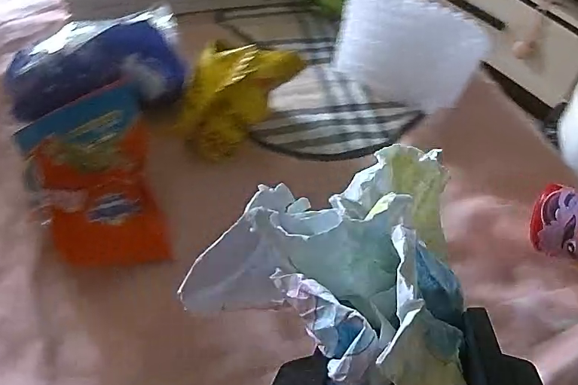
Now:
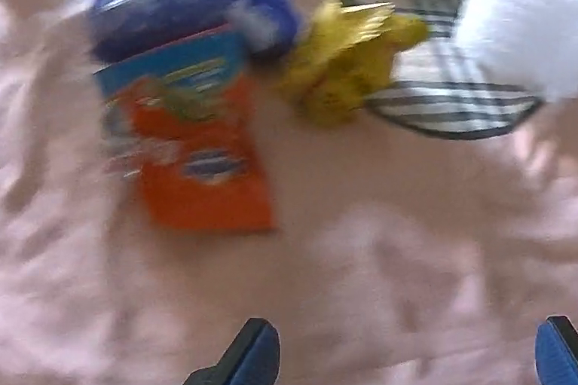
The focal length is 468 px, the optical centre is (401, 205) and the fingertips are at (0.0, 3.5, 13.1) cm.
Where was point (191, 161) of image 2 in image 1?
[95, 206]
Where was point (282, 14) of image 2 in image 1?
[169, 64]
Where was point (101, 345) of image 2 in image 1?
[34, 371]
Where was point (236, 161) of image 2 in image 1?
[133, 203]
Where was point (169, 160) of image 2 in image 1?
[76, 207]
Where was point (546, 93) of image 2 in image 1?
[425, 106]
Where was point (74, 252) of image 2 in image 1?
[7, 293]
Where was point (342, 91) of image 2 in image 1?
[223, 129]
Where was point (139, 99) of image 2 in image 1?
[47, 156]
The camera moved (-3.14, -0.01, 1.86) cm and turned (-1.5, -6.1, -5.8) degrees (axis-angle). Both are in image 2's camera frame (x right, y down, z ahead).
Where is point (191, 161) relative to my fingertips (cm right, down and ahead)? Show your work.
Match in image 1: (95, 206)
Lens distortion: too large to triangulate
Estimated depth ≈ 15.7 cm
Right of the camera ≈ -7.6 cm
Down from the camera ≈ -1.6 cm
Offset = (right, down, depth) - fingertips = (-7.6, -1.6, 15.7) - (0.0, 3.5, 13.1) = (-7.6, -5.1, 2.6) cm
Between the fingers? no
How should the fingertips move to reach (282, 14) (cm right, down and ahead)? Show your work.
Match in image 1: (169, 64)
Lens distortion: too large to triangulate
Estimated depth ≈ 19.4 cm
Right of the camera ≈ -5.4 cm
Down from the camera ≈ -8.6 cm
Offset = (right, down, depth) - fingertips = (-5.4, -8.6, 19.4) - (0.0, 3.5, 13.1) = (-5.4, -12.1, 6.3) cm
Between the fingers? no
